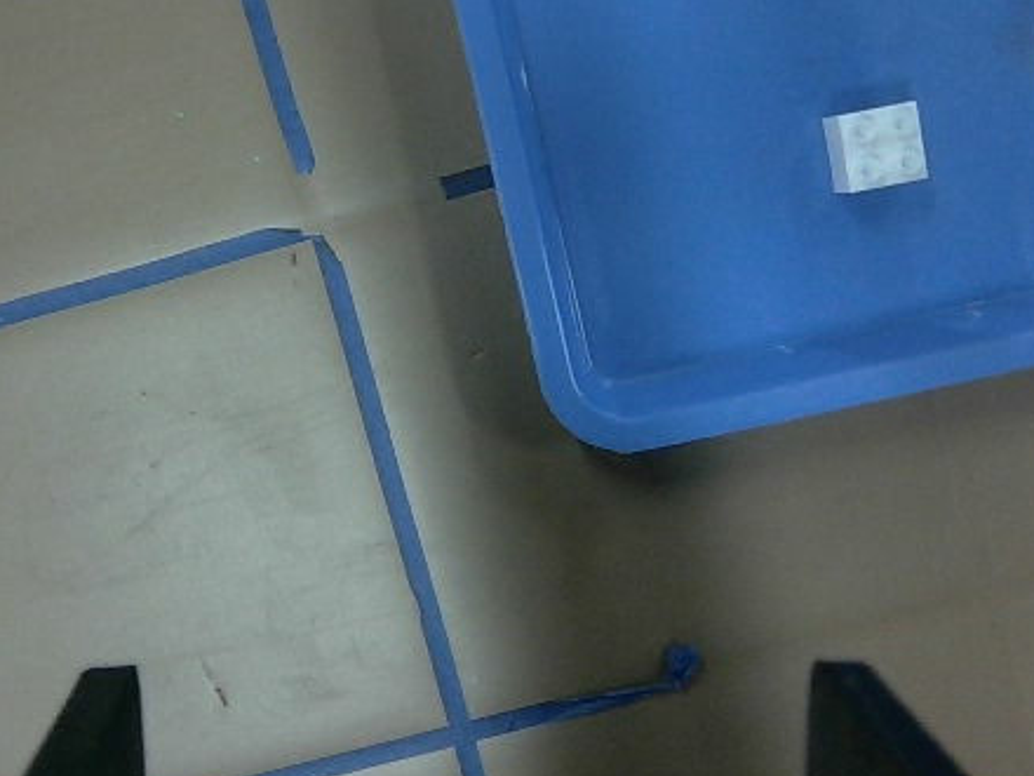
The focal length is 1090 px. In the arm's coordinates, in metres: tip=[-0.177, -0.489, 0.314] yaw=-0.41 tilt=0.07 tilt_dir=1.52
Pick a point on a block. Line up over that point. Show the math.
Block: pixel (877, 151)
Spot straight below the gripper: (449, 382)
Gap right in the picture ≈ 0.175 m
Gap up in the picture ≈ 0.096 m
Picture right, in the arm's axes = (cos(yaw), sin(yaw)) = (cos(-0.41), sin(-0.41)) = (0.917, -0.399)
Picture up, in the arm's axes = (-sin(yaw), cos(yaw)) = (0.399, 0.917)
Move = gap right * picture right + gap up * picture up = 0.175 * (0.917, -0.399) + 0.096 * (0.399, 0.917) = (0.199, 0.018) m
Target = tip + move = (-0.177, -0.489) + (0.199, 0.018) = (0.022, -0.471) m
Distance to move = sqrt(0.199^2 + 0.018^2) = 0.200 m
Lined up already (within 0.02 m)? 0.200 >= 0.02, so no
